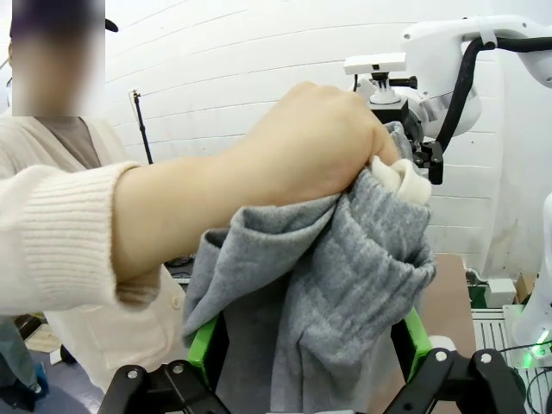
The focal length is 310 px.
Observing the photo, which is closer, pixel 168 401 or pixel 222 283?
pixel 168 401

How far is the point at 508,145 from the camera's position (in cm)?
133.2

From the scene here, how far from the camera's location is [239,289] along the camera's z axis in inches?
4.57

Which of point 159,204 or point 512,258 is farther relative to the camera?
point 512,258

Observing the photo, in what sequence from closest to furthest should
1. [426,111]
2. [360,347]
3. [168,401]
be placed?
[168,401]
[360,347]
[426,111]

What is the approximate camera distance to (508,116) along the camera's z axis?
50.08 inches

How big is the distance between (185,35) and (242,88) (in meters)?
0.563

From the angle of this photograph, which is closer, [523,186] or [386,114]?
[386,114]

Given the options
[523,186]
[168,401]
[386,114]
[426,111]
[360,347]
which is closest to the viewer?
[168,401]

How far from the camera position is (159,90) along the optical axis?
2016mm

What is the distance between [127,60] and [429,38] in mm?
2291

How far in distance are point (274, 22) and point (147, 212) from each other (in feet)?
5.890

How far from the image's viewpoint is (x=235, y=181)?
14.1cm

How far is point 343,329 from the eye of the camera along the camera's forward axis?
0.366ft

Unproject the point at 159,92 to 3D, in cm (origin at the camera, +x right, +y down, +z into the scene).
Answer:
(-81.7, -84.3, 202.5)

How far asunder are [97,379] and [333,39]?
1.770 meters

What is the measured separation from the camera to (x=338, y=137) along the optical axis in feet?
0.459

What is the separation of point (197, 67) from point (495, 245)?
7.253 ft

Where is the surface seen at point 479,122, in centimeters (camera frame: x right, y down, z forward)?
(110.9, -47.2, 137.8)

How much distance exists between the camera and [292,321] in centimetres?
12.1

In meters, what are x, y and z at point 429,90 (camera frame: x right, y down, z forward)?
(0.231, -0.177, 0.400)

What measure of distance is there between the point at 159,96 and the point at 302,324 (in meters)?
2.271

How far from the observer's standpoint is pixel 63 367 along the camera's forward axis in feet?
4.937
